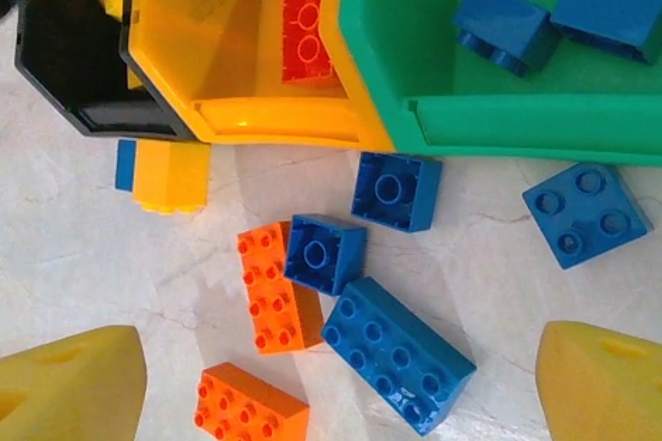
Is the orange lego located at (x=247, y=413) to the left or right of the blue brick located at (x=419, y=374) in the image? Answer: Left
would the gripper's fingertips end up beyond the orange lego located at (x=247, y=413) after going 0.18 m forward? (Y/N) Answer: Y
